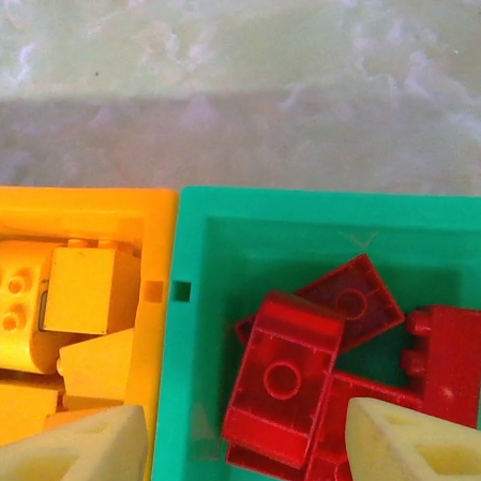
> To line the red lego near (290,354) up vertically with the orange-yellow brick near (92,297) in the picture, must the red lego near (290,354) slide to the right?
no
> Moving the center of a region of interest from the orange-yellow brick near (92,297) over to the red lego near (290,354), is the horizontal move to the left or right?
right
